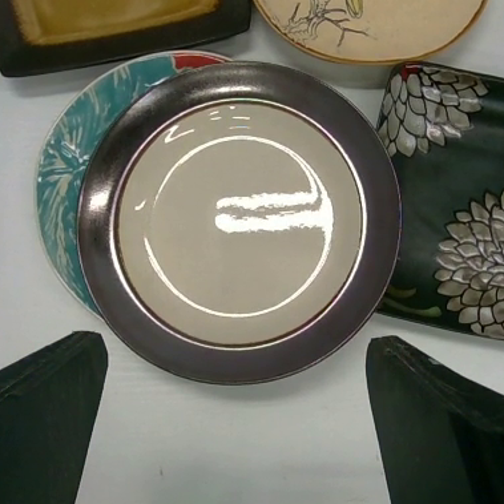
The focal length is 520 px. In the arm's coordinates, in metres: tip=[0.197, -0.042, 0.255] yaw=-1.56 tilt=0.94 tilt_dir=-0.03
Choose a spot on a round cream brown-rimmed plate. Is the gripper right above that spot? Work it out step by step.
Round cream brown-rimmed plate: at (347, 9)
Where the gripper would land: (229, 327)
Error right in the image ≈ 0.091 m
Error up in the image ≈ 0.246 m
Image right, in the arm's axes = (cos(yaw), sin(yaw)) = (cos(-1.56), sin(-1.56)) = (0.011, -1.000)
Image up, in the arm's axes = (-sin(yaw), cos(yaw)) = (1.000, 0.011)
Move = error right * image right + error up * image up = 0.091 * (0.011, -1.000) + 0.246 * (1.000, 0.011) = (0.247, -0.088) m
Goal = tip + move = (0.197, -0.042) + (0.247, -0.088) = (0.444, -0.130) m
Length of the move = sqrt(0.247^2 + (-0.088)^2) = 0.262 m
Lined up (within 0.02 m)? 0.262 >= 0.02, so no
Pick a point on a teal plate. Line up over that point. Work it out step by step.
Teal plate: at (73, 137)
Where the gripper would land: (229, 327)
Error right in the image ≈ -0.115 m
Error up in the image ≈ 0.137 m
Image right, in the arm's axes = (cos(yaw), sin(yaw)) = (cos(-1.56), sin(-1.56)) = (0.011, -1.000)
Image up, in the arm's axes = (-sin(yaw), cos(yaw)) = (1.000, 0.011)
Move = error right * image right + error up * image up = -0.115 * (0.011, -1.000) + 0.137 * (1.000, 0.011) = (0.136, 0.117) m
Goal = tip + move = (0.197, -0.042) + (0.136, 0.117) = (0.333, 0.075) m
Length of the move = sqrt(0.136^2 + 0.117^2) = 0.179 m
Lined up before moving (within 0.02 m)? 0.179 >= 0.02, so no
